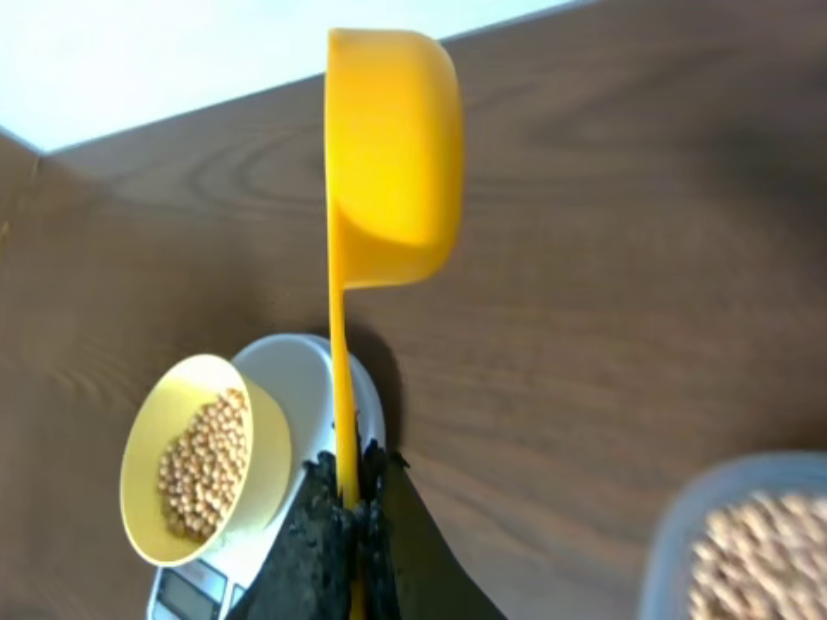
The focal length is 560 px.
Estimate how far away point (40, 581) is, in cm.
50.6
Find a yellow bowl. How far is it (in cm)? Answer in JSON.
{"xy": [204, 376], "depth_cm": 35.8}
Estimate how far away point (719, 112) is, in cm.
29.2
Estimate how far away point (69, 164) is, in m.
0.861
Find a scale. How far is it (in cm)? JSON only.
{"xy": [285, 362], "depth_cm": 36.2}
